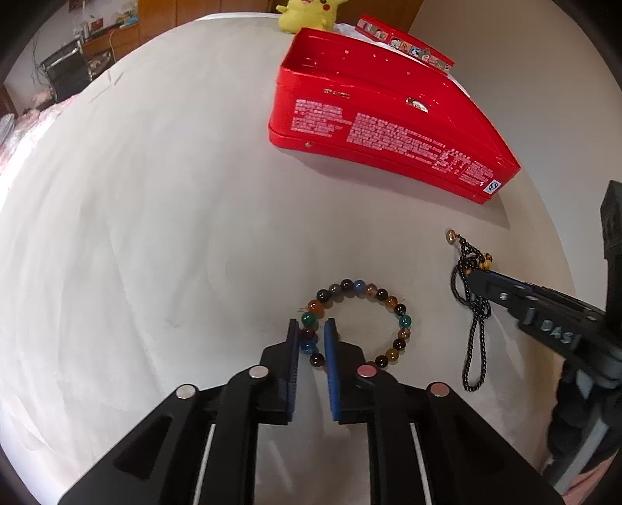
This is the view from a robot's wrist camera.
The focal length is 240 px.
Calculate the distance from the white table seen at [155, 233] to the point at [292, 282].
A. 34 centimeters
B. 9 centimeters
C. 5 centimeters
D. 18 centimeters
B
Give me the depth of the point at [451, 417].
A. 3 centimeters
B. 5 centimeters
B
Please identify which of the point at [292, 282] and the point at [457, 276] is nearest the camera.
A. the point at [292, 282]
B. the point at [457, 276]
A
